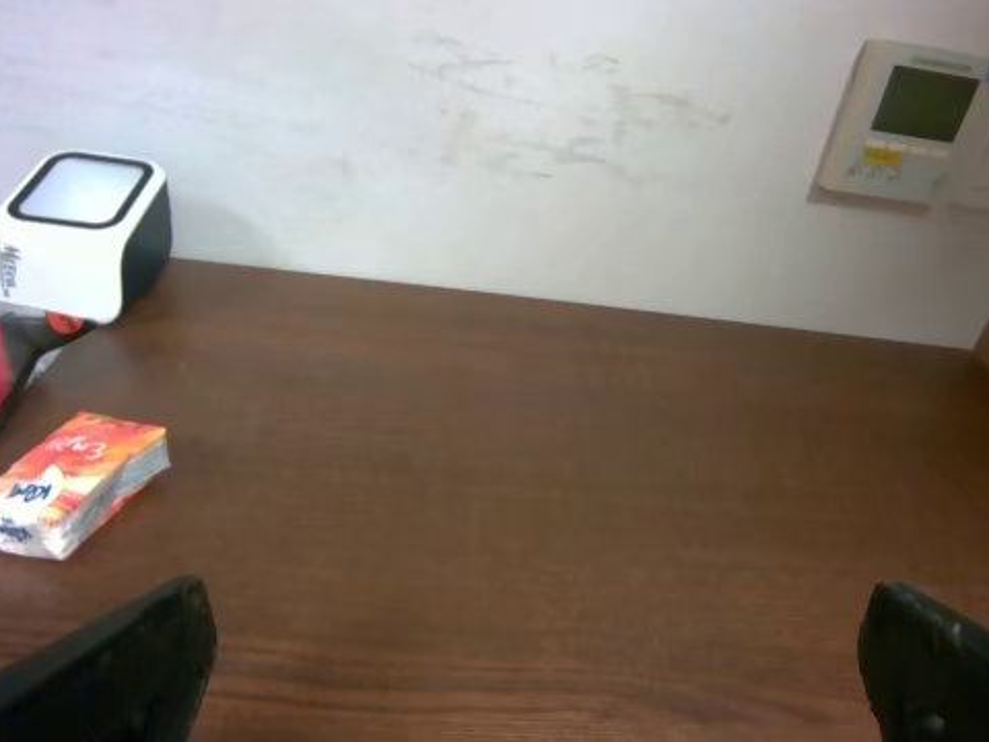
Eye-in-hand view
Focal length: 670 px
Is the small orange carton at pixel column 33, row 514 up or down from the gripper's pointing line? In the gripper's frame, pointing straight at the small orange carton at pixel column 33, row 514 requires the gripper to move down.
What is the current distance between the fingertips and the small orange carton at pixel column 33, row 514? The small orange carton at pixel column 33, row 514 is 28.4 cm away.
